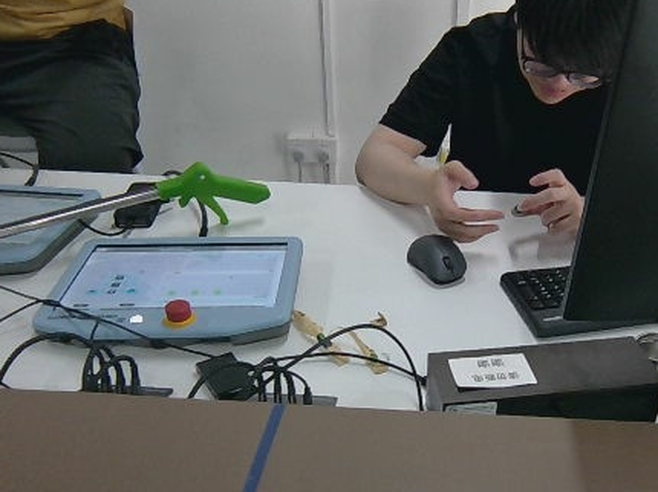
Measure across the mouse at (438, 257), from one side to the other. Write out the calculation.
True span ≈ 6.3 cm
Edges: (422, 275), (453, 243)
Span in pixels = √((453 - 422)² + (275 - 243)²) = 45 px
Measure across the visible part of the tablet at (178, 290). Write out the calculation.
True span ≈ 29.7 cm
Edges: (50, 293), (295, 289)
Span in pixels = √((295 - 50)² + (293 - 289)²) = 245 px
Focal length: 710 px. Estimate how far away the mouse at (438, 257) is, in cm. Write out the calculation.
Depth = focal length · true span / span in pixels = 710 · 6.3 / 45 = 99.4 cm
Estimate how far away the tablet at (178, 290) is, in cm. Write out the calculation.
Depth = focal length · true span / span in pixels = 710 · 29.7 / 245 = 86.1 cm
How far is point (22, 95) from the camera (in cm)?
143.0
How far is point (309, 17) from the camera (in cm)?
223.5
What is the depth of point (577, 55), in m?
0.97
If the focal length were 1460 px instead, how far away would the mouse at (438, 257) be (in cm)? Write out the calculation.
Depth = focal length · true span / span in pixels = 1460 · 6.3 / 45 = 204.4 cm
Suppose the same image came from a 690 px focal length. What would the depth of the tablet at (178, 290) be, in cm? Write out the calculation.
Depth = focal length · true span / span in pixels = 690 · 29.7 / 245 = 83.6 cm
